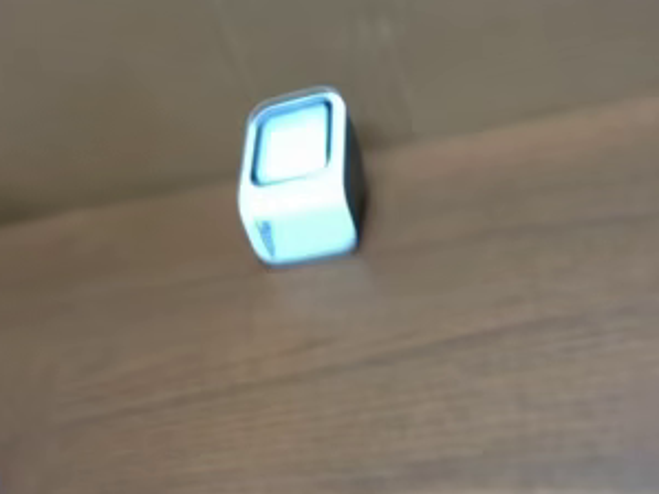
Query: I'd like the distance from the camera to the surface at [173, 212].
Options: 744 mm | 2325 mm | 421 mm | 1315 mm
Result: 744 mm
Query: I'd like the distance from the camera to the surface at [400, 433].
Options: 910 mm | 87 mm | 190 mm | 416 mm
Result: 416 mm
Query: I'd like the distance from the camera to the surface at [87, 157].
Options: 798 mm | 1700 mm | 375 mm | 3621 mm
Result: 798 mm
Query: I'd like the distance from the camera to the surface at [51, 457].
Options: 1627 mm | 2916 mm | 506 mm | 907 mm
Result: 506 mm
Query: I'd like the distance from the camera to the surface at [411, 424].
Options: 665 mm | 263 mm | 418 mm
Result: 418 mm
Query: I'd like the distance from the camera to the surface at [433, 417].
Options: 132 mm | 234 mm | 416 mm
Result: 416 mm
